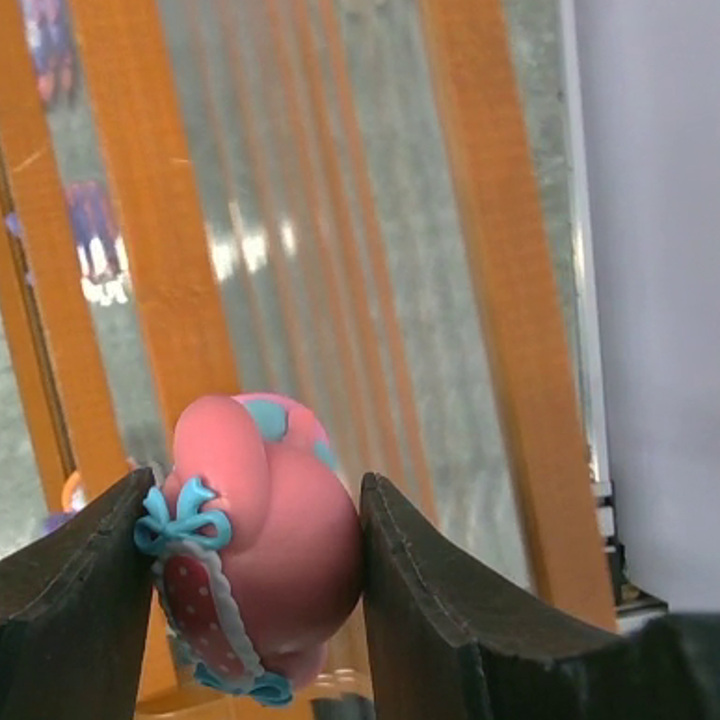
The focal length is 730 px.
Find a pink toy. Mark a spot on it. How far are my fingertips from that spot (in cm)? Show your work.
Where the fingertips would meet: pixel (257, 491), depth ≈ 14.9 cm
Pink toy: pixel (252, 525), depth ≈ 12.0 cm
Forward = object depth − fingertip depth = 12.0 − 14.9 = -2.9 cm
Right of the fingertips ≈ 0.0 cm
Down from the fingertips ≈ 0.2 cm
Total distance = √(forward² + right² + down²) = √((-2.9)² + 0.0² + 0.2²) = 2.9 cm
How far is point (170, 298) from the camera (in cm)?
16.9
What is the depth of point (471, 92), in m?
0.179
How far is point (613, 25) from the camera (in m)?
0.497
